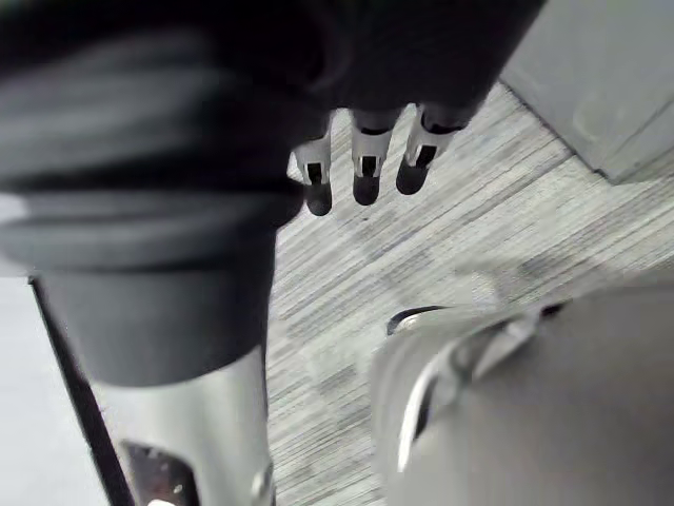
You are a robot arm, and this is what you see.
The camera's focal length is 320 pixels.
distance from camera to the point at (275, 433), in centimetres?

Estimated at 66.3cm.

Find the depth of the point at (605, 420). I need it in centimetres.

It's 9.4cm away.

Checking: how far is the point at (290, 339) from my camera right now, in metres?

The camera is 0.669m from the point at (290, 339).

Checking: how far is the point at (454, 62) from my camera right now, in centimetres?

The camera is 6.6cm from the point at (454, 62).

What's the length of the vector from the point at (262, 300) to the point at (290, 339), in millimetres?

Roughly 628mm in a straight line.

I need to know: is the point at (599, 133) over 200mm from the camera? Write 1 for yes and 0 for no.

1

